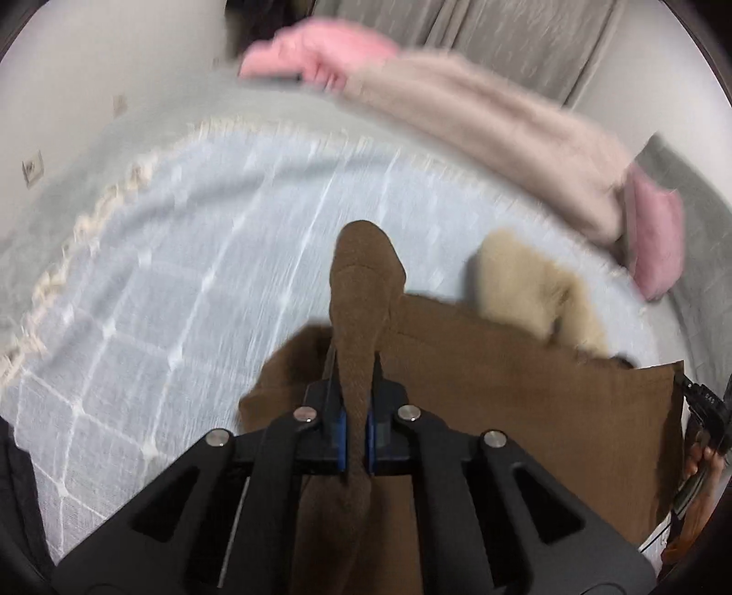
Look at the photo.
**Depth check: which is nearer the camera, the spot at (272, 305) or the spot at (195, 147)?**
The spot at (272, 305)

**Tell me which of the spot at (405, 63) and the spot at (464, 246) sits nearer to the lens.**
The spot at (464, 246)

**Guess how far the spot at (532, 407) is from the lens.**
18.3 cm

